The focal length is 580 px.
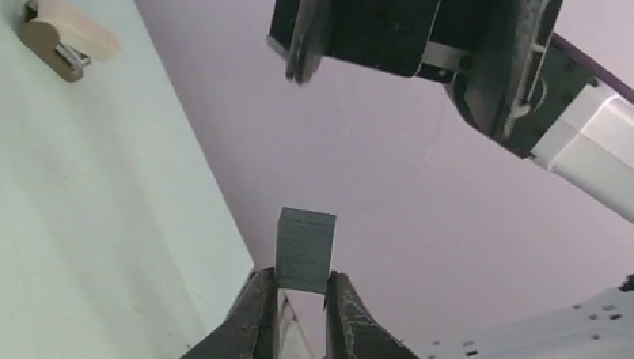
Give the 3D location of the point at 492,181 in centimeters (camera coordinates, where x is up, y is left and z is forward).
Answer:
(-0.3, -21.5, 72.2)

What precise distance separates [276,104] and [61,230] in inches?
15.14

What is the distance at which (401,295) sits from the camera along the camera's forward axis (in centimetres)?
76.9

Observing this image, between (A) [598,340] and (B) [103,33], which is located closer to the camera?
(A) [598,340]

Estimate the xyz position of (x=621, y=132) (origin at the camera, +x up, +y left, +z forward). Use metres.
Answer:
(0.026, -0.169, 0.327)

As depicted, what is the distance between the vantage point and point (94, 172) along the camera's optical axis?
441mm

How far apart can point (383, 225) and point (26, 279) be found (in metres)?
0.489

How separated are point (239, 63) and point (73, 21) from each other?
0.991 ft

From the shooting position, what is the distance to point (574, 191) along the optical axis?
71.6 cm

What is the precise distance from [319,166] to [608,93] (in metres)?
0.447

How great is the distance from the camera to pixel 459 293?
2.497ft

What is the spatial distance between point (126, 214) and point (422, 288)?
434 mm

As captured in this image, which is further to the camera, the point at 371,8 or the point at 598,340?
the point at 598,340

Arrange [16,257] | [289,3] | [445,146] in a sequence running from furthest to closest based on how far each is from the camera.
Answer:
[445,146]
[16,257]
[289,3]

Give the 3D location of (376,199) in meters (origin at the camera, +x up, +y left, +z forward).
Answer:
(-0.026, -0.075, 0.741)

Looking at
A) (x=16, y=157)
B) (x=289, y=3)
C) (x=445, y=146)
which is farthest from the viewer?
(x=445, y=146)

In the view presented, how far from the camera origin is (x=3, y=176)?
13.51 inches

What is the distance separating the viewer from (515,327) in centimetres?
44.2

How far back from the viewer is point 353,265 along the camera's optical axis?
2.510ft

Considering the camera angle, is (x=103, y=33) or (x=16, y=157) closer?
(x=16, y=157)

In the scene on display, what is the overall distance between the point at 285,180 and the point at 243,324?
25.23 inches

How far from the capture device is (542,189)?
719 mm

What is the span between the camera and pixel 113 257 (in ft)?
1.391
